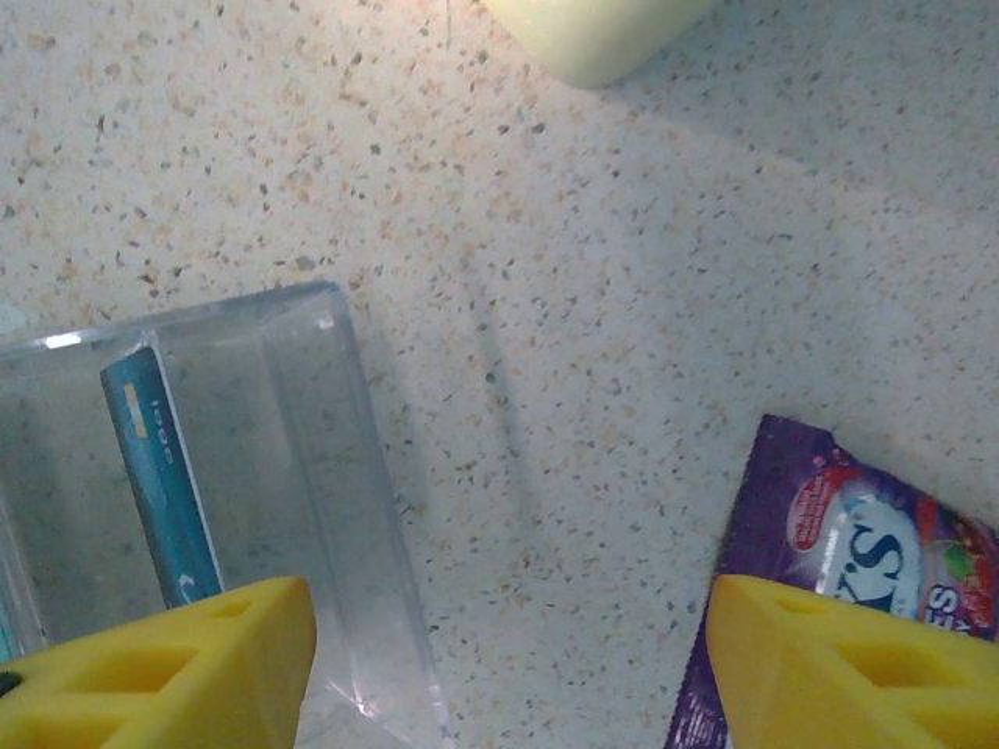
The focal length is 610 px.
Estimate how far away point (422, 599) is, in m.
0.181
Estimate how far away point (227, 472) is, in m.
0.162
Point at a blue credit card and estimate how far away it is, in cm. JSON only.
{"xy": [136, 390], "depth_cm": 10.8}
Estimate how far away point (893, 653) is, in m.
0.070
